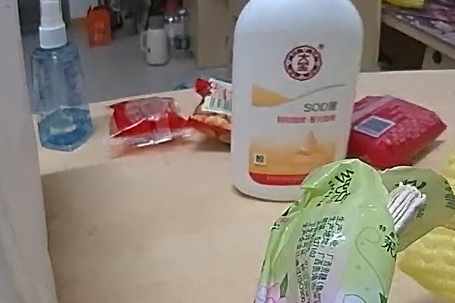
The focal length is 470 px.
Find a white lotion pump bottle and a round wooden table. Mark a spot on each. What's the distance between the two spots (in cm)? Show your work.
White lotion pump bottle: pixel (297, 102), depth ≈ 27.9 cm
Round wooden table: pixel (156, 238), depth ≈ 28.6 cm
Gap across the image ≈ 12.2 cm
Depth gap = 28.6 - 27.9 = 0.7 cm
Straight-line distance = √(gap across the image² + depth gap²) = √(12.2² + 0.7²) = 12.2 cm
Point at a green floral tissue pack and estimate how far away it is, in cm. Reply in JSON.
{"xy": [326, 283], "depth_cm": 9.9}
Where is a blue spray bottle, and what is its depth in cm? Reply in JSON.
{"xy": [59, 83], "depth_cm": 33.6}
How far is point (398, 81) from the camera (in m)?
0.55
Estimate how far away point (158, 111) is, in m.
0.36
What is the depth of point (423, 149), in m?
0.41
